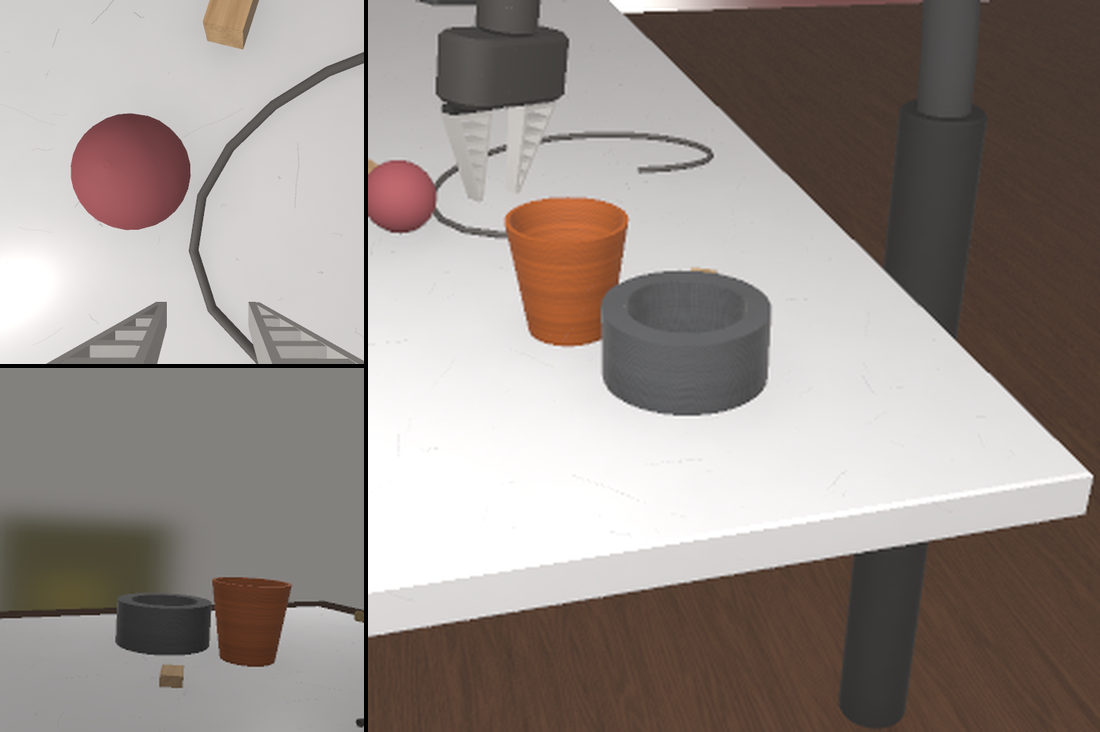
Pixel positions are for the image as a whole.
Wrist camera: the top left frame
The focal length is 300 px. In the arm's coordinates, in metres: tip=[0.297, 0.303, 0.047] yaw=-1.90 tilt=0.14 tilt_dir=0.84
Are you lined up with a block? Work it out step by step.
Block: pixel (229, 21)
Going straight down, the gripper lands at: (215, 290)
Gap right in the image ≈ 0.010 m
Gap up in the image ≈ 0.143 m
Image right, in the arm's axes = (cos(yaw), sin(yaw)) = (cos(-1.90), sin(-1.90)) = (-0.323, -0.946)
Image up, in the arm's axes = (-sin(yaw), cos(yaw)) = (0.946, -0.323)
Move = gap right × image right + gap up × image up = 0.010 × (-0.323, -0.946) + 0.143 × (0.946, -0.323) = (0.132, -0.056) m
Goal = tip + move = (0.297, 0.303) + (0.132, -0.056) = (0.429, 0.247) m
Length of the move = √(0.132² + (-0.056)²) = 0.143 m
Lined up (within 0.02 m)? 0.143 ≥ 0.02, so no
